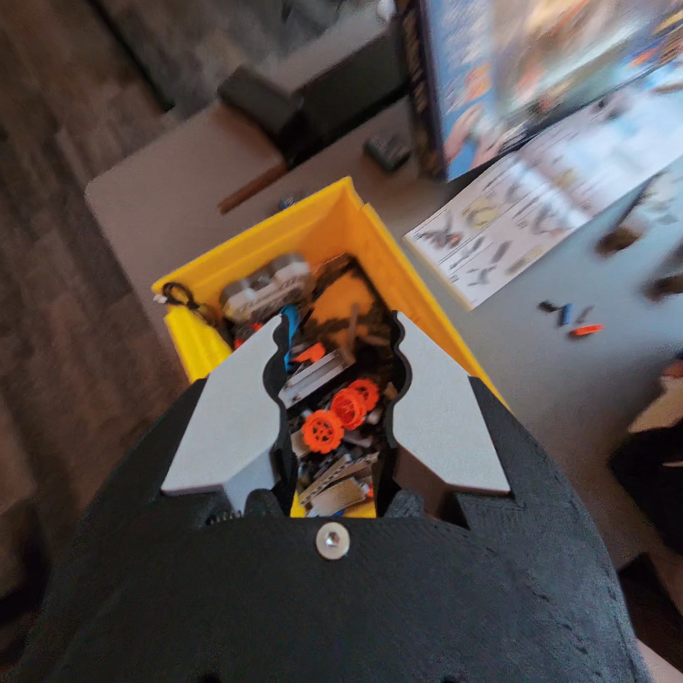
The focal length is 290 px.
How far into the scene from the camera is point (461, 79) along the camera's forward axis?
11.06 inches

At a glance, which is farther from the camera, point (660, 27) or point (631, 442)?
point (660, 27)

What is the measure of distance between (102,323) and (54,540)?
81.0 centimetres

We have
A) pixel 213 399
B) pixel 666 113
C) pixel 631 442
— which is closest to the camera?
pixel 213 399

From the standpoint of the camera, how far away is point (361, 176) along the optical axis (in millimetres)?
388

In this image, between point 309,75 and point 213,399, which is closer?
point 213,399

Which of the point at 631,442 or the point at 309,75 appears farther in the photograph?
the point at 309,75

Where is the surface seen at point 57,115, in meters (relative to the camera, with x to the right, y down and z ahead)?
(-1.425, -1.136, 1.440)

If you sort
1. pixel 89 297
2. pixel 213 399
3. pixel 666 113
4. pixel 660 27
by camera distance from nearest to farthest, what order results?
pixel 213 399 < pixel 660 27 < pixel 666 113 < pixel 89 297

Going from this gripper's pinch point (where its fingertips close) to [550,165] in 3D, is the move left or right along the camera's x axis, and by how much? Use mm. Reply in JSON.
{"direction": "right", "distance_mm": 260}

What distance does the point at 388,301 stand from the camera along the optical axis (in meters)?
0.322

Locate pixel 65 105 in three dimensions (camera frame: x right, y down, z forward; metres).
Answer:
(-1.394, -1.194, 1.448)

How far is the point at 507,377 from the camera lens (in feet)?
1.047

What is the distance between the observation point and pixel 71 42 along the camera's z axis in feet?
5.032

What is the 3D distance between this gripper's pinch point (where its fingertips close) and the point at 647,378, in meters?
0.363

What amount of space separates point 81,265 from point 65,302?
0.576 feet

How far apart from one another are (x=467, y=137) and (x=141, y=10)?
2.300 metres

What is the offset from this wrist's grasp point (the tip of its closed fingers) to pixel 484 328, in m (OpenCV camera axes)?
(0.167, 0.000, 0.179)

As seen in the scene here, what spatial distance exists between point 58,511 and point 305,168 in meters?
1.466

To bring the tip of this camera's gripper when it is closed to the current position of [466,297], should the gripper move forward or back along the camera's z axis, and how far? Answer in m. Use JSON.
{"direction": "forward", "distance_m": 0.188}

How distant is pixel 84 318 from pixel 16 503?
726 millimetres

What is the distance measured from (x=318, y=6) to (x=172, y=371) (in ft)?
6.137

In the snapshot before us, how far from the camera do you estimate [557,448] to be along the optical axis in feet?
0.984

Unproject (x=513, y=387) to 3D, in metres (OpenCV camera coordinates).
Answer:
(0.190, 0.051, 0.316)

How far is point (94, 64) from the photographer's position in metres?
1.485

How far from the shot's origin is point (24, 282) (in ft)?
4.142

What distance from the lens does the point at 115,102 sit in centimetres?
141.9
